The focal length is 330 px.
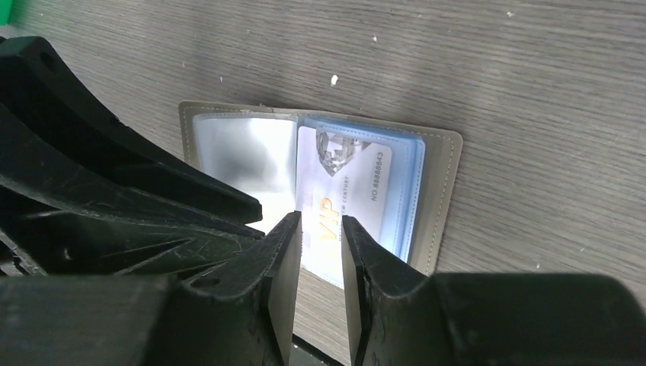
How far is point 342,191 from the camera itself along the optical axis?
0.565ft

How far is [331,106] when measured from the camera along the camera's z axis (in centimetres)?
17.9

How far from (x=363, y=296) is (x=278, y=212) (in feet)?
0.431

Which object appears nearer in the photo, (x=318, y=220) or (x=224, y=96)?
(x=318, y=220)

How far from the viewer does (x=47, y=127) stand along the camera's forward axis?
5.05 inches

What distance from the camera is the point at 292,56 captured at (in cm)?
18.1

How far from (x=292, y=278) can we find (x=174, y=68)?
181mm

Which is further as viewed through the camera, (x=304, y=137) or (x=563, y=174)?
(x=304, y=137)

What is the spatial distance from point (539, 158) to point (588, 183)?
0.80 inches

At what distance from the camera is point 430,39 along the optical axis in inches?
5.74

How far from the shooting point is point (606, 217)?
5.30 inches

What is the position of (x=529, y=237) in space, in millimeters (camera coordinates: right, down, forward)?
(95, 25, 151)

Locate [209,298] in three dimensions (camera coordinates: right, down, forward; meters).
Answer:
(-0.015, 0.015, 0.043)

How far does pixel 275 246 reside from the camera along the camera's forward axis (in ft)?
0.335

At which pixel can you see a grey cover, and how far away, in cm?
[442, 191], 16.3 cm

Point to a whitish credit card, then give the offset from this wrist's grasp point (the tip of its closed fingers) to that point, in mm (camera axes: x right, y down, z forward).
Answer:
[346, 179], offset (14, -19, 18)

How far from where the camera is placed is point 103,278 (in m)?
0.034

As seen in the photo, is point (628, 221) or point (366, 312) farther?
point (628, 221)

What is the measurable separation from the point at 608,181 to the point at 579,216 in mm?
18
